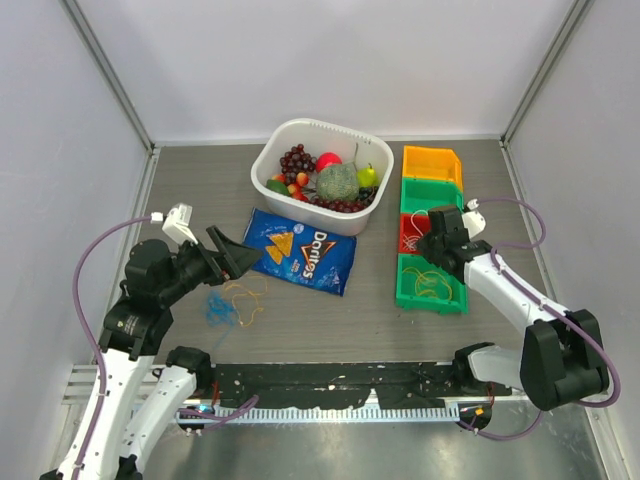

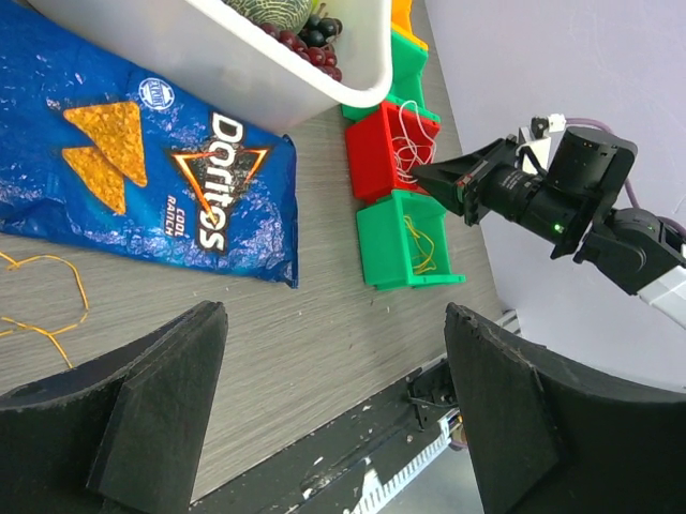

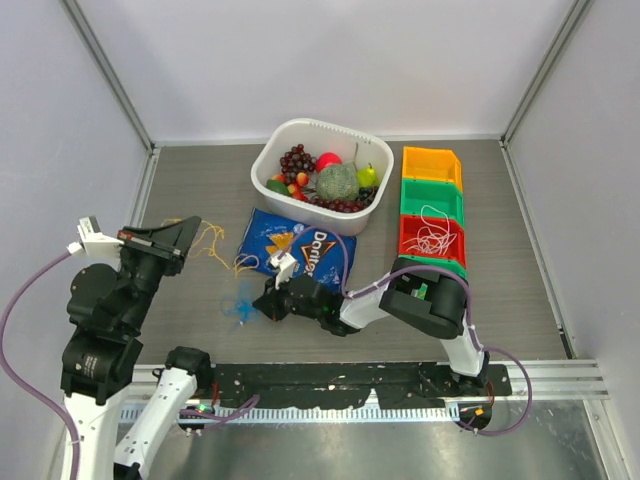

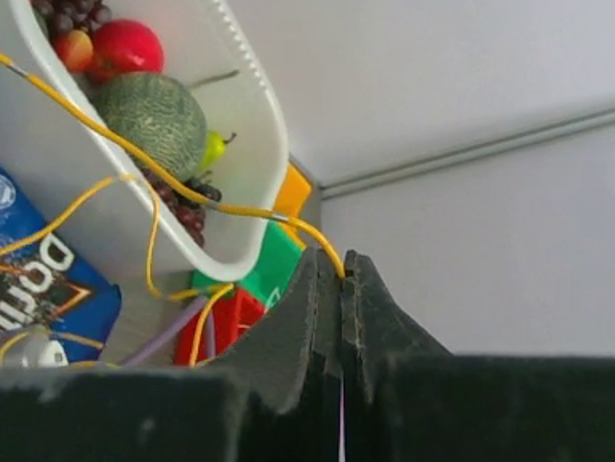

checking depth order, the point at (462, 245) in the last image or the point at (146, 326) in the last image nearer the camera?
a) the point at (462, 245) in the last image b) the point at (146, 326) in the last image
b
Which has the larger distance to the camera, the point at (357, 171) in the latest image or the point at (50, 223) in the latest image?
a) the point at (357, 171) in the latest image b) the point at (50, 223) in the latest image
a
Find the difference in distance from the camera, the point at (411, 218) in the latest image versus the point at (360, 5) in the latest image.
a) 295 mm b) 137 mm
a
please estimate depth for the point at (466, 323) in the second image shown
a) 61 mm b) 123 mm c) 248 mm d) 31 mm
b
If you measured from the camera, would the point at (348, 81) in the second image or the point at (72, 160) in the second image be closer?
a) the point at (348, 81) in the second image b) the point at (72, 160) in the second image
b
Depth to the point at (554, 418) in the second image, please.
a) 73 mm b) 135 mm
a
